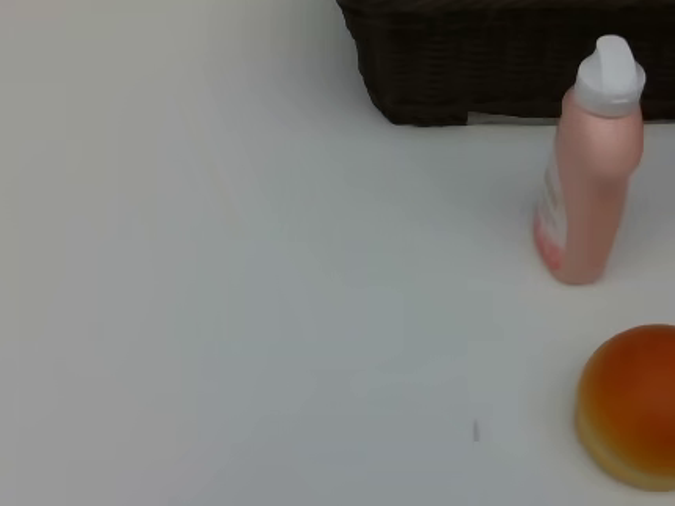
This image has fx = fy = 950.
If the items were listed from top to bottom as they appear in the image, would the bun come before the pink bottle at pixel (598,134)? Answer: no
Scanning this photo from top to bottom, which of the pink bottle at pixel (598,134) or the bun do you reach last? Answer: the bun
